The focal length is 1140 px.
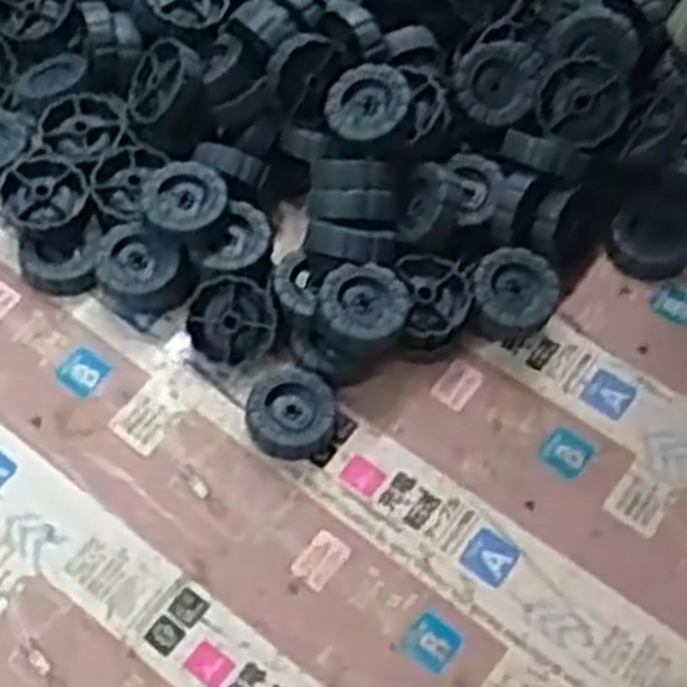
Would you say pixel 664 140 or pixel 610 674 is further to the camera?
pixel 664 140

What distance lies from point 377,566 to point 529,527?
0.066 m

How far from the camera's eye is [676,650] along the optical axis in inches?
17.92

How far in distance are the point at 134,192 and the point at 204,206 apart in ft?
0.118

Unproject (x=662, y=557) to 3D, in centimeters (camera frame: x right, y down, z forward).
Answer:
(13.2, 8.9, 47.5)

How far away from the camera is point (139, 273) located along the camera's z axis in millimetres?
504

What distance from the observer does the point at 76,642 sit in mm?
446

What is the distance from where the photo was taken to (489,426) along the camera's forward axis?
1.637 ft

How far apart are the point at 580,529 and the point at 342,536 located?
100 millimetres

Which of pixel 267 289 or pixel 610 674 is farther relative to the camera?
pixel 267 289

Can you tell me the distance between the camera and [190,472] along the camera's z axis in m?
0.481

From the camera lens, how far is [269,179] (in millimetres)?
529

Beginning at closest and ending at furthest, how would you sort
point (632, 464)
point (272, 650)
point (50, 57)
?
point (272, 650) → point (632, 464) → point (50, 57)

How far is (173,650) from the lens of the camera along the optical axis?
17.57 inches

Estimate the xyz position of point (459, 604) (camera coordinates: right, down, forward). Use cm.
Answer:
(4.7, 10.6, 46.0)

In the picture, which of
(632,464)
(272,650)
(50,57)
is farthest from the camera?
(50,57)

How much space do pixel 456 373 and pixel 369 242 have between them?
0.072 meters

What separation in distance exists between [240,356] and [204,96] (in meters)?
0.119

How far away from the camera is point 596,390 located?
20.13 inches

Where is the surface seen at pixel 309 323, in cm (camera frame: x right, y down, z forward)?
(-1.5, -0.8, 49.7)

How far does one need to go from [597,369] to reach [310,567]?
159 mm

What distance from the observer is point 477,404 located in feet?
1.652

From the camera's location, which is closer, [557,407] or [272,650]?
[272,650]
